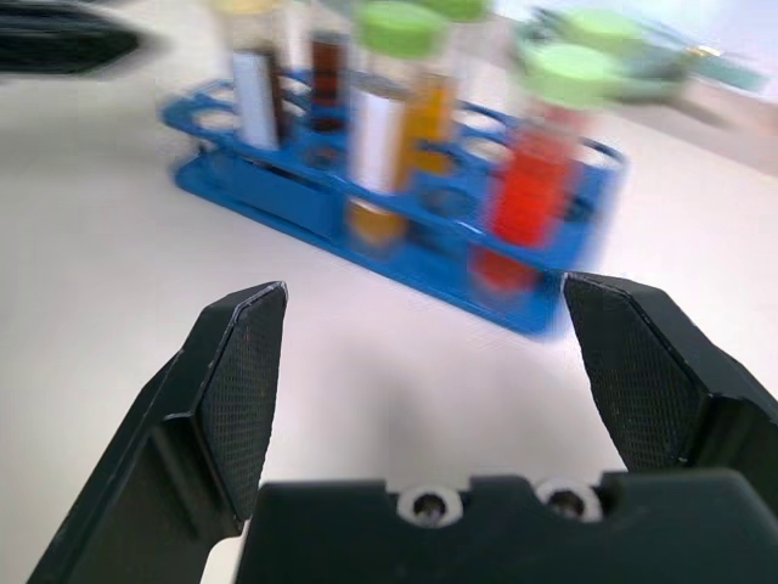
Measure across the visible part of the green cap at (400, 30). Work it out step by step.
Actual size ≈ 3.3 cm
Endpoints: (356, 19), (441, 40)
Size in the image = √((441 - 356)² + (40 - 19)²) = 88 px
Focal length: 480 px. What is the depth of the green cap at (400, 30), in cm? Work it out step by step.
Distance = focal length × actual size / size in the image = 480 × 3.3 / 88 = 18.0 cm
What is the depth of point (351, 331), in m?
0.21
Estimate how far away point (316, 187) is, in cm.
23.2
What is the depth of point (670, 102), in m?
0.47
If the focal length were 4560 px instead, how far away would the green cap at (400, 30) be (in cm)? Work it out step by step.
Distance = focal length × actual size / size in the image = 4560 × 3.3 / 88 = 171.0 cm
